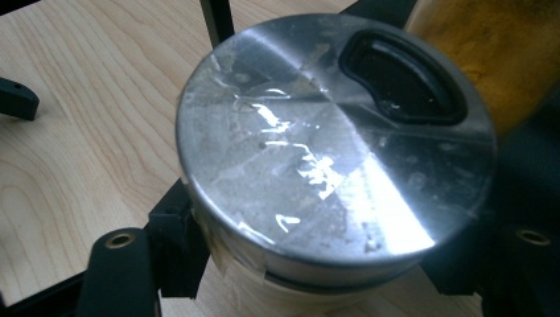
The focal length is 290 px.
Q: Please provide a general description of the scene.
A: A round container with a shiny silver lid, which has a black inset opening, is seen from above between black gripper parts. Part of another container with orange-yellow contents appears at the upper right. A light wood-grain surface lies in the background.
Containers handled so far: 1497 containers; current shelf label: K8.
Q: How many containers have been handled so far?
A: 1497 containers.
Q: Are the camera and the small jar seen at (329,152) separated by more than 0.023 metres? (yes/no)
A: Yes
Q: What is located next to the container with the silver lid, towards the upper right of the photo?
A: A container with orange-yellow contents is next to it.
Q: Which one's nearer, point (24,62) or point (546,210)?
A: That's point (546,210).
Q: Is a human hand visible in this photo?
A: No, there is no human hand visible in the photo.
